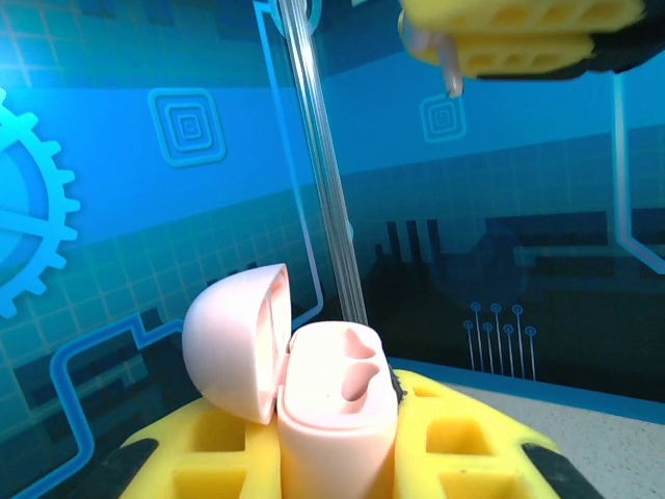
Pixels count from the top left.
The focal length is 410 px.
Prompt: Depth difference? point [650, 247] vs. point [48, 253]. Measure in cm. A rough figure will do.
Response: approximately 9cm

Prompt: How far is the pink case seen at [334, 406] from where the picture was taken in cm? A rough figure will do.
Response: approximately 7cm

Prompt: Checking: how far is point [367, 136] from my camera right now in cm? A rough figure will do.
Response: approximately 78cm

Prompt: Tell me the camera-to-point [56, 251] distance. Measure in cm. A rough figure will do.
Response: approximately 48cm

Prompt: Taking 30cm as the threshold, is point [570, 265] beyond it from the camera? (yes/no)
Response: yes

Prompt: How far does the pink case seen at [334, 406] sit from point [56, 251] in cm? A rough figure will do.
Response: approximately 53cm

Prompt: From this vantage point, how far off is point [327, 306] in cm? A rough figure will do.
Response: approximately 87cm

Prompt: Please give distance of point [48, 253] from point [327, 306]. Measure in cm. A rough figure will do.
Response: approximately 52cm

